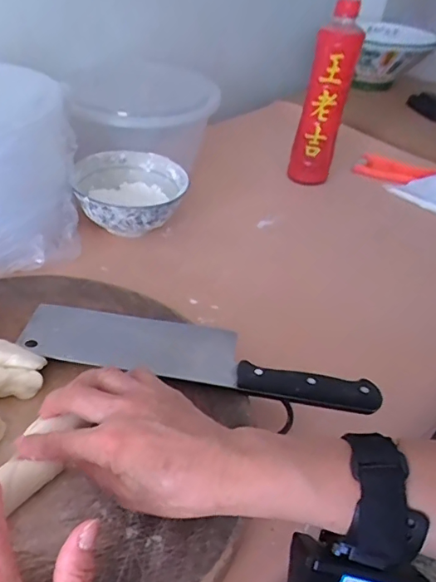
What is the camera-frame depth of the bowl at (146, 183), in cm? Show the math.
Opposite edges: (72, 187), (188, 187)
Actual span across the line of sight ≈ 14.6 cm
Span in pixels = 188 - 72 = 116 px
Focal length ≈ 500 px
Distance from the camera = focal length × actual span / span in pixels = 500 × 14.6 / 116 = 62.9 cm
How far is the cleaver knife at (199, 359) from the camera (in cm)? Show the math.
Opposite edges: (24, 327), (380, 392)
Actual span across the line of sight ≈ 30.6 cm
Span in pixels = √((380 - 24)² + (392 - 327)²) = 362 px
Distance from the camera = focal length × actual span / span in pixels = 500 × 30.6 / 362 = 42.3 cm
